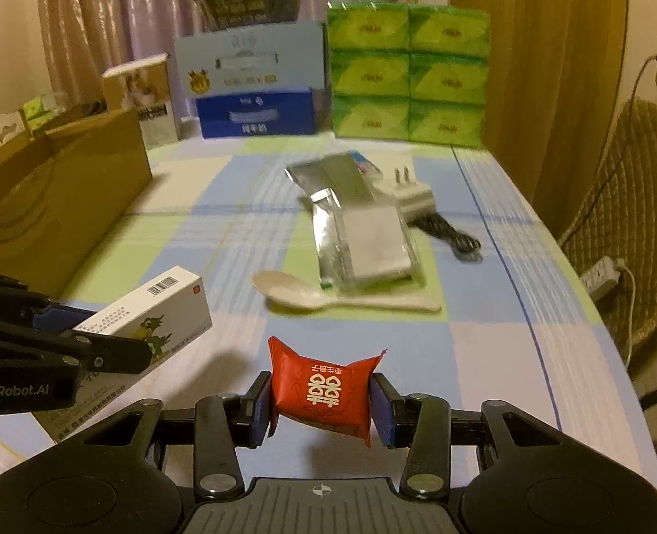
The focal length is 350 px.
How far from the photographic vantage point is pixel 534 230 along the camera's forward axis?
1.275 feet

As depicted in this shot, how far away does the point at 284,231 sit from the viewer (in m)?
0.388

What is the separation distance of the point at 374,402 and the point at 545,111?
911 mm

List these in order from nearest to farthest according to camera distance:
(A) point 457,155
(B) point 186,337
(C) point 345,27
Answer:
(B) point 186,337, (C) point 345,27, (A) point 457,155

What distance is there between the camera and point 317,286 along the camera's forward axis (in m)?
0.318

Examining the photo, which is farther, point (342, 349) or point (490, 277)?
point (490, 277)

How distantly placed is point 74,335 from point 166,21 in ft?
5.819

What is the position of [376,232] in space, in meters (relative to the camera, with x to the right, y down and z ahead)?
(0.040, -0.029, 0.297)

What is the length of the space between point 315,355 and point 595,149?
3.233ft

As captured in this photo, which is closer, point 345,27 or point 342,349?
point 342,349

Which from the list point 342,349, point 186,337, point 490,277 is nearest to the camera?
point 186,337

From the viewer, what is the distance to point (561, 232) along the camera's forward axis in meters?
0.916

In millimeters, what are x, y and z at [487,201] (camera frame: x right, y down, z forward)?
(212, -90, 435)

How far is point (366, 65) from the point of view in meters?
0.517

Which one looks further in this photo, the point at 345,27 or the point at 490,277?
the point at 345,27

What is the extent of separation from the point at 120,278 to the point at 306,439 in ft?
0.869

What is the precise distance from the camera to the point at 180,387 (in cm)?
23.2

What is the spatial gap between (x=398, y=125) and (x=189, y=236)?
1.306ft

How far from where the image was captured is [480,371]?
0.238 metres

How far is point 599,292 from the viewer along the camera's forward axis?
0.619 m

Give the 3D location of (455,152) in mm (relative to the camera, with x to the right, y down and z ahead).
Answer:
(218, -200, 562)

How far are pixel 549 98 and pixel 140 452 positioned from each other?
0.978 metres

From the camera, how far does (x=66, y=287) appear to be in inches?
12.70
